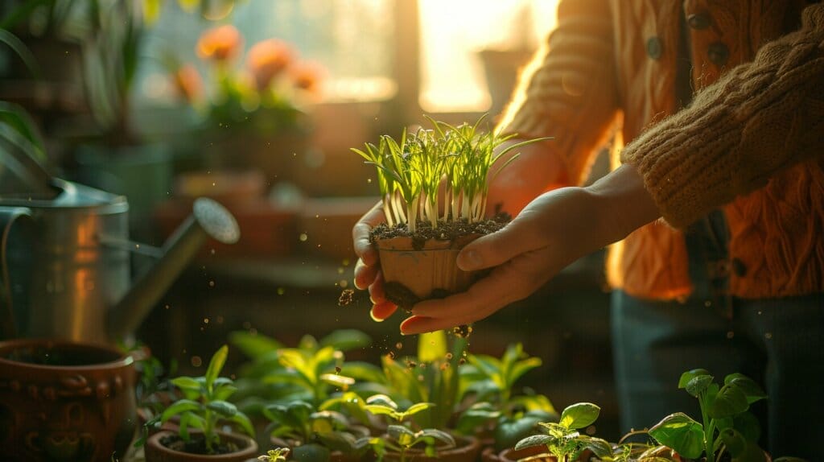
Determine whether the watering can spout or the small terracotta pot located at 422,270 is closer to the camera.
small terracotta pot
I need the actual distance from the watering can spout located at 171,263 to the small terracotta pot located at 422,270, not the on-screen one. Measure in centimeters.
36.5
